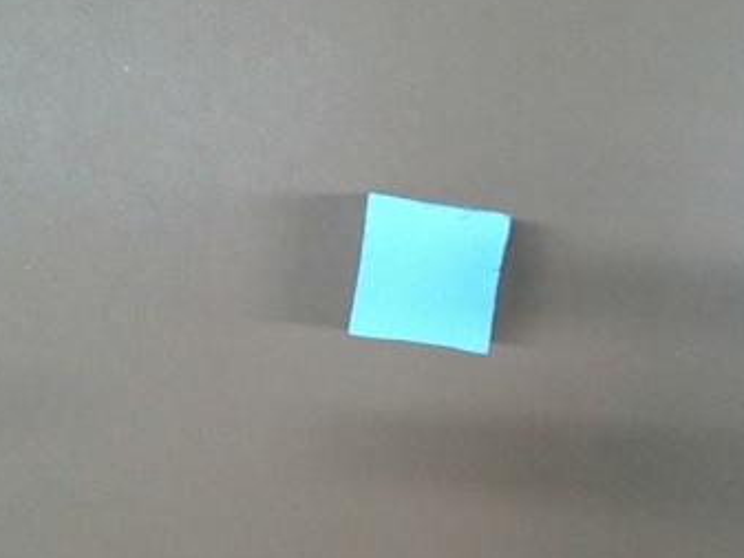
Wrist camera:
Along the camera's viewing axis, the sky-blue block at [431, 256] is 0.350 m out.
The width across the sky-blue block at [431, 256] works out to 0.057 m.
